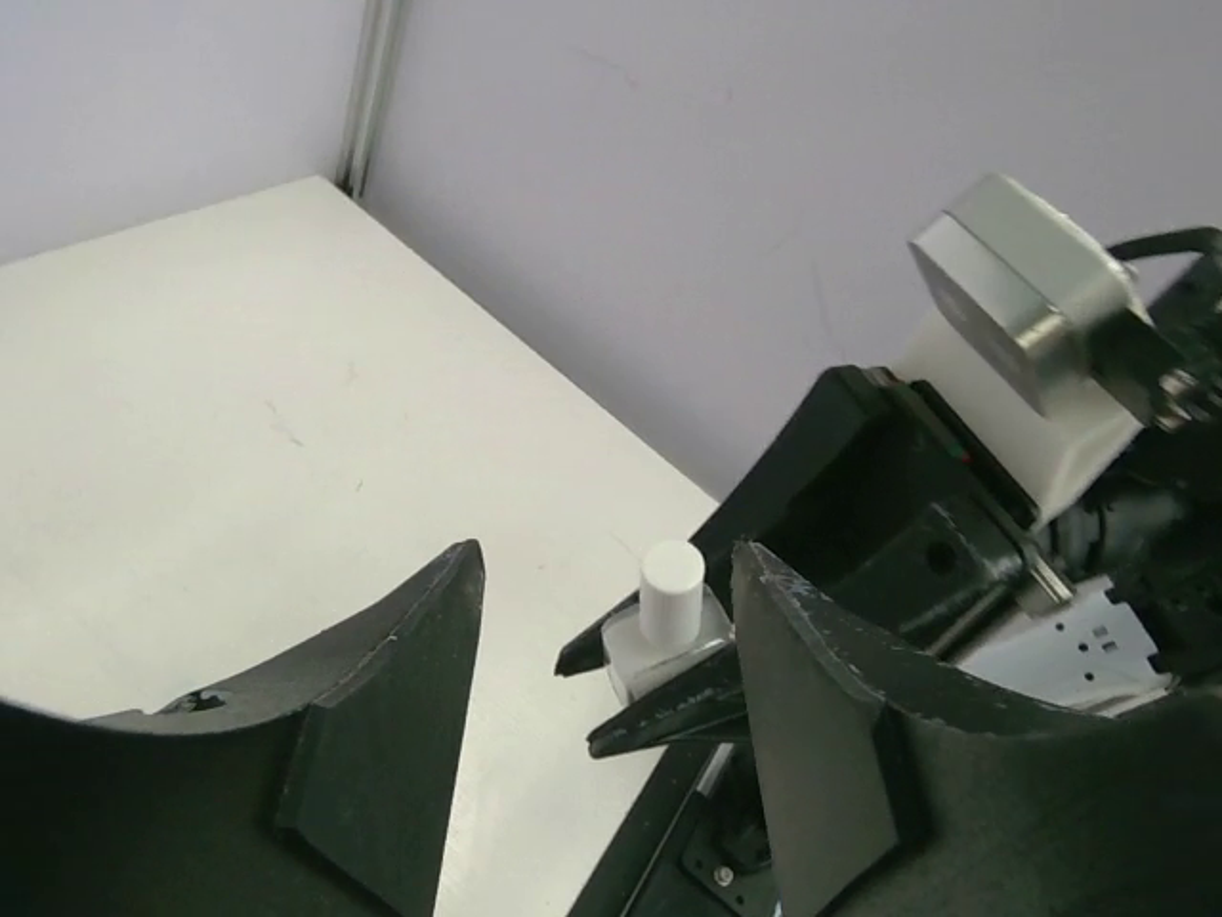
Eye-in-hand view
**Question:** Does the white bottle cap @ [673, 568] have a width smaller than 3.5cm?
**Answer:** Yes

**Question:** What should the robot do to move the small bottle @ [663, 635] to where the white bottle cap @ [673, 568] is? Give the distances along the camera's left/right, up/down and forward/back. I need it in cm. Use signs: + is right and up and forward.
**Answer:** 0.2, 2.0, -1.1

